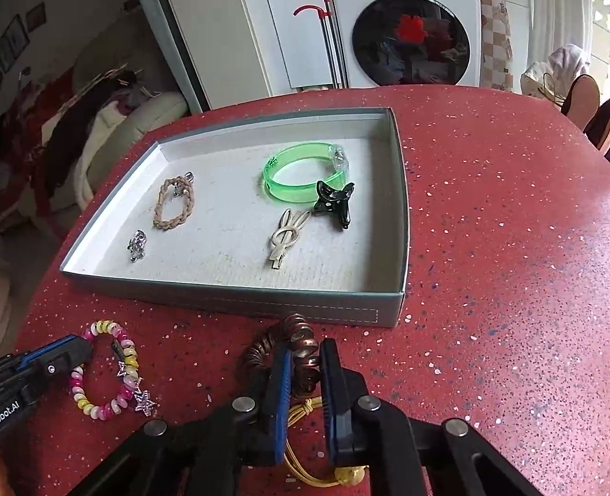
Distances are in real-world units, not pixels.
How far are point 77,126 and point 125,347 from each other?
1159mm

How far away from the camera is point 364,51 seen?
0.986 metres

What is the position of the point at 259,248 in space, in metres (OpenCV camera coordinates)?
(-0.032, 0.000, 0.206)

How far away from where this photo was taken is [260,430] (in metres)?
0.066

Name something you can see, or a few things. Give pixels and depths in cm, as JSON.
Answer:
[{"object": "tray", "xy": [226, 305], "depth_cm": 16.6}]

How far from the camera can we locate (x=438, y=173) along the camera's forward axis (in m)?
0.231

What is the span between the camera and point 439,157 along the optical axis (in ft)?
0.812

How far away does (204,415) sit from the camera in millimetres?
136

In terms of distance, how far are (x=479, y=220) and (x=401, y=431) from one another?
181mm

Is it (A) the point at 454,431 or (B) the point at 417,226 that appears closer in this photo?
(A) the point at 454,431

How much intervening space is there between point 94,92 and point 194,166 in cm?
108.3

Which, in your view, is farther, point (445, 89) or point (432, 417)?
point (445, 89)

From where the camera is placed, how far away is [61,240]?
102.4 centimetres

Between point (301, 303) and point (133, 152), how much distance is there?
0.476 meters

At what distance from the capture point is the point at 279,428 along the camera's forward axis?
0.219 feet

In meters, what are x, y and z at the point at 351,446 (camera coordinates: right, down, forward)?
(0.012, 0.051, 0.061)

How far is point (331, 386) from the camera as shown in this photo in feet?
0.269

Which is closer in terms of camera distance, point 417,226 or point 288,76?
point 417,226
